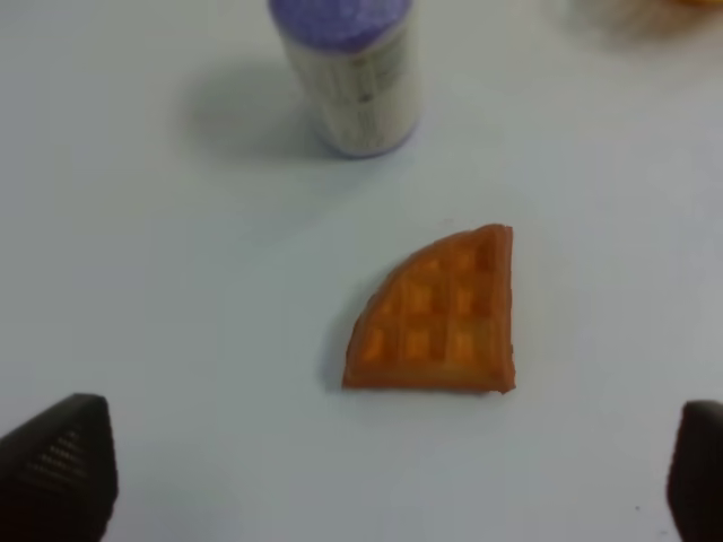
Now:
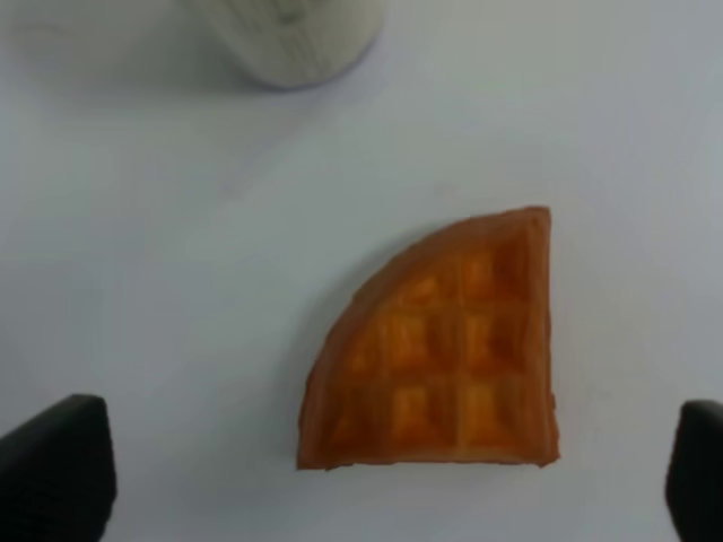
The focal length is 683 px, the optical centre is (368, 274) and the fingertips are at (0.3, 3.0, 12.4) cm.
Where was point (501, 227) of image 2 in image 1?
[479, 233]
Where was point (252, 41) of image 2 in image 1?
[342, 113]
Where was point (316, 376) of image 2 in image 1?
[359, 322]
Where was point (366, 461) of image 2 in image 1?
[387, 376]
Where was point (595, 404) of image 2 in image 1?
[542, 358]
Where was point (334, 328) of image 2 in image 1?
[373, 292]
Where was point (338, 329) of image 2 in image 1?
[375, 291]
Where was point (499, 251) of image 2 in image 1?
[479, 248]
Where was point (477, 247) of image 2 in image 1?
[464, 244]
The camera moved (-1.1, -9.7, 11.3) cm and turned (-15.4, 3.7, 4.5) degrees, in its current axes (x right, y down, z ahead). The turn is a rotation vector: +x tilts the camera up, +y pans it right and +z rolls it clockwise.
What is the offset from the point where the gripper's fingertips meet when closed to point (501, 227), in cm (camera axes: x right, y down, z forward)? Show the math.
Match in image 1: (479, 233)
Lens distortion: small
Without the rotation = (479, 233) rotated by (15.4, -3.7, -4.5) degrees = (428, 35)
Disparity in y = 35 - 227 = -192 px
Pixels from centre = 35 - 274 = -239 px
Depth = (focal length * move down - pixels from centre * move ahead) / disparity = (683 * (-9.7) - (-239) * 11.3) / (-192) = (-6625.1 - (-2700.7)) / (-192) = -3924.4 / (-192) = 20.4 cm
Right of the camera = (x - centre x) * depth / focal length = (501 - 368) * 20.4 / 683 = 4.0 cm
Down from the camera = (y - centre y) * depth / focal length = (227 - 274) * 20.4 / 683 = -1.4 cm
From the fingertips = (right, down, depth) - fingertips = (4.0, -1.4, 20.4) - (0.3, 3.0, 12.4) = (3.7, -4.4, 8.0) cm
Between the fingers? no
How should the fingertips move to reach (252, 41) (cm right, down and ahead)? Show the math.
Match in image 1: (342, 113)
Lens distortion: small
Without the rotation = (342, 113) rotated by (15.4, -3.7, -4.5) degrees = (270, -96)
Disparity in y = -96 - 41 = -137 px
Pixels from centre = -96 - 274 = -370 px
Depth = (focal length * move down - pixels from centre * move ahead) / disparity = (683 * (-9.7) - (-370) * 11.3) / (-137) = (-6625.1 - (-4181)) / (-137) = -2444.1 / (-137) = 17.8 cm
Right of the camera = (x - centre x) * depth / focal length = (252 - 368) * 17.8 / 683 = -3.0 cm
Down from the camera = (y - centre y) * depth / focal length = (41 - 274) * 17.8 / 683 = -6.1 cm
From the fingertips = (right, down, depth) - fingertips = (-3.0, -6.1, 17.8) - (0.3, 3.0, 12.4) = (-3.3, -9.1, 5.4) cm
Between the fingers? no
